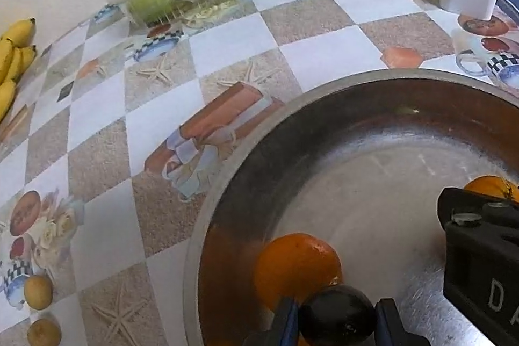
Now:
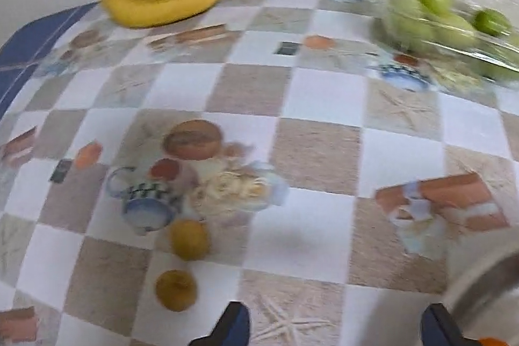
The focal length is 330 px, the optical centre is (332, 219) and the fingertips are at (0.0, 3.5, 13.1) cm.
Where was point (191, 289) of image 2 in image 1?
[53, 330]
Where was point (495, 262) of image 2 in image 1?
[254, 149]
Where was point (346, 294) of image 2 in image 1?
[148, 267]
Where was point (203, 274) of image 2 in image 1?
[58, 313]
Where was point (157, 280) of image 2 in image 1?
[27, 336]
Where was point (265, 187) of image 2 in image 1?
[71, 216]
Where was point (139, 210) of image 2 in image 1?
[14, 291]
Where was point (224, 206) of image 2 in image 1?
[53, 250]
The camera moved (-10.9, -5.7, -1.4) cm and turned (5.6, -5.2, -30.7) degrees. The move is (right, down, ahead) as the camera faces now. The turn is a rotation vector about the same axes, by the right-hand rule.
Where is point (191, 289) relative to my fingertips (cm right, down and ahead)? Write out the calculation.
Same point in image 1: (53, 330)
Lens distortion: too large to triangulate
Depth ~ 17.8 cm
Right of the camera ~ -8.3 cm
Down from the camera ~ 4.1 cm
From the fingertips = (right, down, depth) - fingertips = (-8.3, 4.1, 17.8) - (0.0, 3.5, 13.1) = (-8.3, 0.6, 4.7) cm
Between the fingers? no
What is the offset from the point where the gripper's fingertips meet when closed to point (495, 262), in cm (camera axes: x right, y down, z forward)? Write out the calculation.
Same point in image 1: (254, 149)
Lens distortion: too large to triangulate
Depth ~ 18.0 cm
Right of the camera ~ 9.8 cm
Down from the camera ~ 2.6 cm
From the fingertips = (right, down, depth) - fingertips = (9.8, 2.6, 18.0) - (0.0, 3.5, 13.1) = (9.8, -0.9, 4.9) cm
Between the fingers? no
